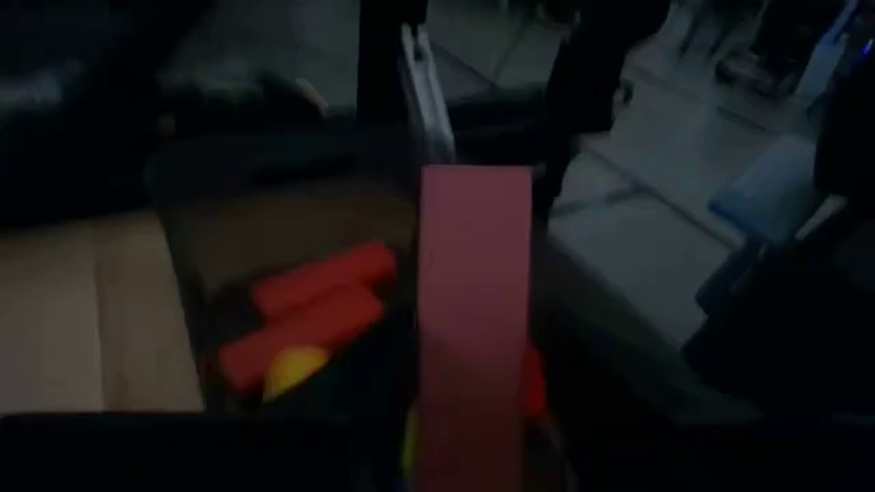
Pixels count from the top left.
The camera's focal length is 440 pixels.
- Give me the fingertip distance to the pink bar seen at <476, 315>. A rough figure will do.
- roughly 0.02m
